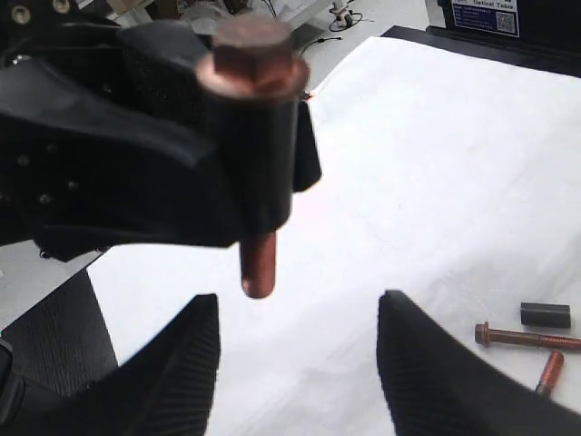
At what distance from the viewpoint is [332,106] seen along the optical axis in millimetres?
606

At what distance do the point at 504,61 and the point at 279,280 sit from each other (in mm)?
431

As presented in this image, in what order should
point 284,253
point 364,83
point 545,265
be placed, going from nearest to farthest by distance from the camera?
point 545,265, point 284,253, point 364,83

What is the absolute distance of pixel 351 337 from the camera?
0.381 m

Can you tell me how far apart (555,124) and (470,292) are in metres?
0.206

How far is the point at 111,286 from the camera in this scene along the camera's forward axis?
0.532 metres

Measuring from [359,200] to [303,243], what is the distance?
0.076 metres

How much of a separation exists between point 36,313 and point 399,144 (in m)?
0.495

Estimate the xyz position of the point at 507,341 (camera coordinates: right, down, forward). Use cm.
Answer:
(15.4, 10.4, 32.6)

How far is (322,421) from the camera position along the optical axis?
0.345 meters

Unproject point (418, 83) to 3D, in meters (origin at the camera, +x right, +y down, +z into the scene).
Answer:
(0.156, -0.145, 0.564)

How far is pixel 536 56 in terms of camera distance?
1.942ft

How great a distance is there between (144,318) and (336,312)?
8.37 inches

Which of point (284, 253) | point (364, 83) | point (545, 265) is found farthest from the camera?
point (364, 83)

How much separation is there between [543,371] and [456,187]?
187 mm

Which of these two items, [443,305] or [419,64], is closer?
[443,305]

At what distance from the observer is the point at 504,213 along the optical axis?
403mm

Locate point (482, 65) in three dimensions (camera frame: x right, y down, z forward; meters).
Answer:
(0.231, -0.163, 0.551)

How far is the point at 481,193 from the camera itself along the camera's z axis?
1.393 feet

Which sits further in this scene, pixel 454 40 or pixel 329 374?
pixel 454 40

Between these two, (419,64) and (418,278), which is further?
(419,64)

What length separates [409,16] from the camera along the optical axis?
2.213 metres

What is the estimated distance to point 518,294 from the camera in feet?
1.150
